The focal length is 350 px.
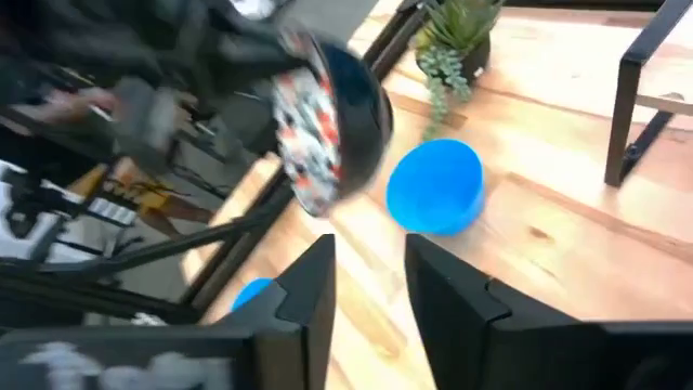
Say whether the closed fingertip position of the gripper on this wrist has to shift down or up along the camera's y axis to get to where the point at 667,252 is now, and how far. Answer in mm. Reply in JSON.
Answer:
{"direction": "down", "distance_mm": 31}

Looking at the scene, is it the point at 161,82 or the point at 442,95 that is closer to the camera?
the point at 161,82

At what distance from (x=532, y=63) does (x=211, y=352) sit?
1.700 feet

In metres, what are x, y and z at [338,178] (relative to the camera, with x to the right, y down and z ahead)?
(-0.005, -0.009, 0.206)

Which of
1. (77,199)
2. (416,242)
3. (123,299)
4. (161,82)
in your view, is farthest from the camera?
(77,199)

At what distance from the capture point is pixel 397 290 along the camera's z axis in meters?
0.42

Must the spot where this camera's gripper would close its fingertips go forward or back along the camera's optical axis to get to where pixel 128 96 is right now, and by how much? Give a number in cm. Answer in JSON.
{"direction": "forward", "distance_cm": 8.5}

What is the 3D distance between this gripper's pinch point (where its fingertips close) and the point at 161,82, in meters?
0.18

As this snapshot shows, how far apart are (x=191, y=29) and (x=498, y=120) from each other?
14.46 inches

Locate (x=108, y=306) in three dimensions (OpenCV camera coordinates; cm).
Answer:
(-36.6, 17.4, 53.7)

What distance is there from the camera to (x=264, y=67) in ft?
0.76

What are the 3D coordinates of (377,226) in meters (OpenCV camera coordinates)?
(0.043, 0.046, 0.485)

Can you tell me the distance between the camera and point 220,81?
9.28 inches

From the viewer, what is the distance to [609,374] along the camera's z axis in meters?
0.04

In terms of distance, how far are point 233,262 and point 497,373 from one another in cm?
62.3

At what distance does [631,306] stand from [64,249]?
3721 millimetres

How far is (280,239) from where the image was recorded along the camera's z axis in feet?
1.96

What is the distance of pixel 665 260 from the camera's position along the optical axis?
0.940ft

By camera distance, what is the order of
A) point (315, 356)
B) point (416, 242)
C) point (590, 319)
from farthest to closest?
point (590, 319) → point (416, 242) → point (315, 356)

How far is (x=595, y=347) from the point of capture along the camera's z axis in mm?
39

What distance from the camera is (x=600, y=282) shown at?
0.31 m

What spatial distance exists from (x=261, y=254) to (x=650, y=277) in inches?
20.37

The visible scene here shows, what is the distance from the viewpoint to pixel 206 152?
2.46 metres

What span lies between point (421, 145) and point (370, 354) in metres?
0.26

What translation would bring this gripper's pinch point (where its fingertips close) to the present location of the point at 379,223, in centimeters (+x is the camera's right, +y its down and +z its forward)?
(3.5, 2.3, 37.6)

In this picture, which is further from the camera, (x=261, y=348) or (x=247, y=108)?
(x=247, y=108)

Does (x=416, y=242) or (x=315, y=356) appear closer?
(x=315, y=356)
